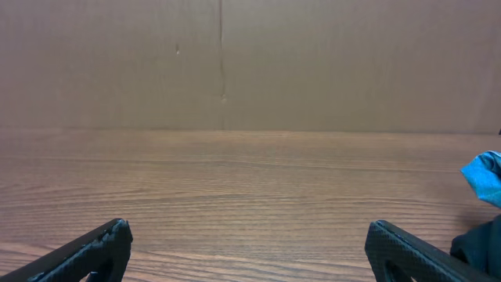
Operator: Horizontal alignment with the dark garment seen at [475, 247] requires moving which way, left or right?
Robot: Right for the dark garment seen at [475, 247].
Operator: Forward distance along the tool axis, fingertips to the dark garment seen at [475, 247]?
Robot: 10.4 centimeters in the pointing direction.
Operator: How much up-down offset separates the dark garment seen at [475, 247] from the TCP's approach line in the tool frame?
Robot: It's 12.0 centimeters down.
